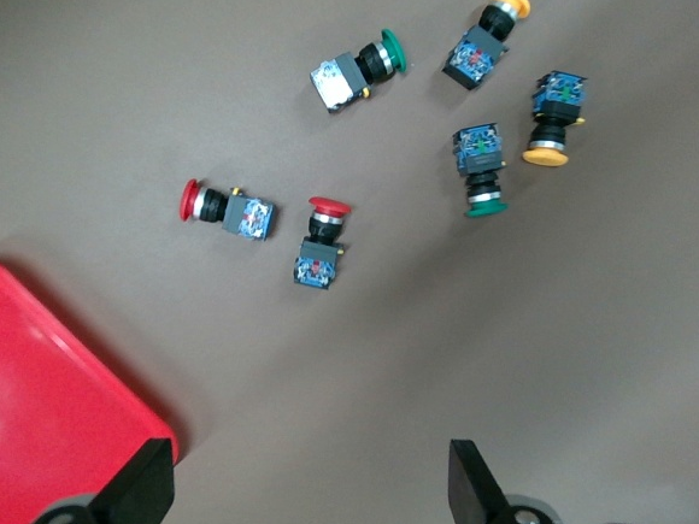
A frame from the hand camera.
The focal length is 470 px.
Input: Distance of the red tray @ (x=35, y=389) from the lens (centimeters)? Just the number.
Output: 43.7
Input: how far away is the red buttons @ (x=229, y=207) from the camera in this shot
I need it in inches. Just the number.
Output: 15.8
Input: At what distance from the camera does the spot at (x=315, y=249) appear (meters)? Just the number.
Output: 0.414
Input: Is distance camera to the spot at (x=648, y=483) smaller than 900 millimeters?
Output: Yes
